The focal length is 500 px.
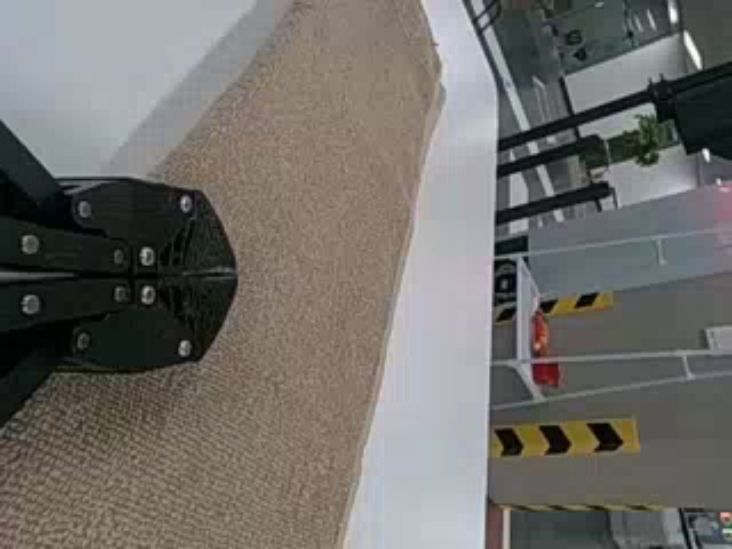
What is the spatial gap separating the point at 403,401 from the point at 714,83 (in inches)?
76.70

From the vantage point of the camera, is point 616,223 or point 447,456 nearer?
point 447,456

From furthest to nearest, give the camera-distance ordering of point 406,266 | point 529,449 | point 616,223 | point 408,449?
1. point 616,223
2. point 529,449
3. point 406,266
4. point 408,449

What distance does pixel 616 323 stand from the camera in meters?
2.062

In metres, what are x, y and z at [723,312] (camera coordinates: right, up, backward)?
(1.410, -0.149, -1.848)

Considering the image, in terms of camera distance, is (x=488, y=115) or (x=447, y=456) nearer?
(x=447, y=456)

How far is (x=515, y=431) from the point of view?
2.001 m

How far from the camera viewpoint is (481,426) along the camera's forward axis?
1.435ft

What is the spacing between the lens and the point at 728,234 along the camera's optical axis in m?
1.990

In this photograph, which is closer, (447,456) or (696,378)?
(447,456)

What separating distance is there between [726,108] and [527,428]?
140.1cm

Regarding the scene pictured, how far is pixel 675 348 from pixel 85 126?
7.088 ft

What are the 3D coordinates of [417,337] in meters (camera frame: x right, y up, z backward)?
(0.039, -0.047, -0.373)

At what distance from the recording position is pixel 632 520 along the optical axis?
5.492m

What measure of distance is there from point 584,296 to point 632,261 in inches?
10.71

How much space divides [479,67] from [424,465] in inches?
23.85

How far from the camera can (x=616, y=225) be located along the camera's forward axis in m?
2.416

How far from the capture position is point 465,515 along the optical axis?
373 millimetres

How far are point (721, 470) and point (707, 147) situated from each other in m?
1.226

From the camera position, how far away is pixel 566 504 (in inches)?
93.39

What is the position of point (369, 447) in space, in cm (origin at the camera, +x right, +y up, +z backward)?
(0.2, -10.0, -28.8)

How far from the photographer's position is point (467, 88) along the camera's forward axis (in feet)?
2.145

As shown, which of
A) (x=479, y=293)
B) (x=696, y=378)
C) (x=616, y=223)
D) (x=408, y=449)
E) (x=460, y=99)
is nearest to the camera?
(x=408, y=449)
